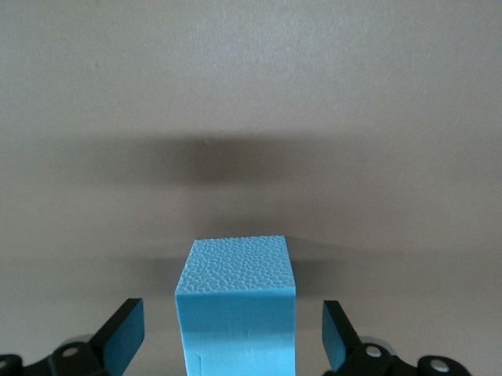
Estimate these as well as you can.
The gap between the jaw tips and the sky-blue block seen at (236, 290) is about 2.4 cm.
